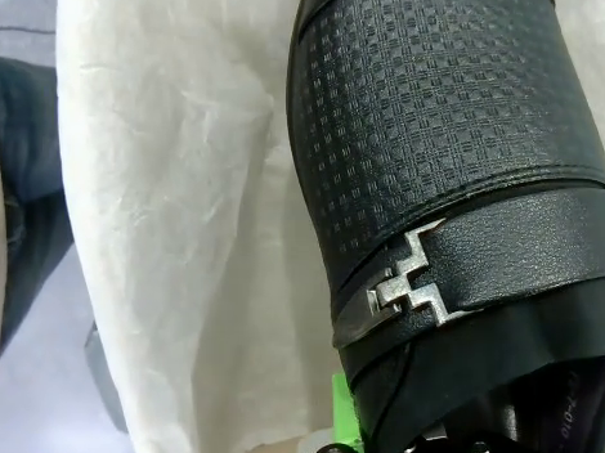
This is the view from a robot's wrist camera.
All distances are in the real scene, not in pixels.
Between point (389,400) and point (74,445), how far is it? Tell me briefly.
approx 59.3 inches
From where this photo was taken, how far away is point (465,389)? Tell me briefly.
Roughly 3.1 inches.
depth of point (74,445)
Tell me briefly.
That's 48.3 inches.
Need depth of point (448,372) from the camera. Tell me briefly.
Roughly 3.2 inches.
